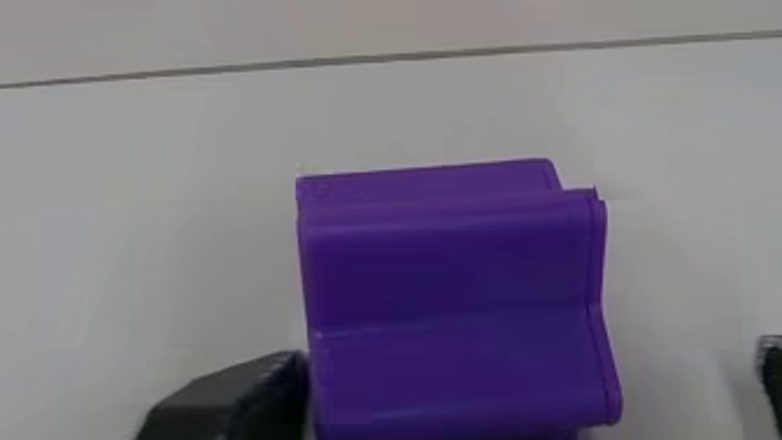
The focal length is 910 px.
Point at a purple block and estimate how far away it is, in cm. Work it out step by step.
Location: (452, 278)
Edges: (308, 327), (598, 301)
Apparent size = √((598 - 308)² + (327 - 301)²) = 291 px
Real size ≈ 3.1 cm
Distance from the camera = focal length × real size / apparent size = 910 × 3.1 / 291 = 9.7 cm
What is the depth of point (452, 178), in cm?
10.0
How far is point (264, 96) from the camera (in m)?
0.137
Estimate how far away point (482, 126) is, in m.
0.134
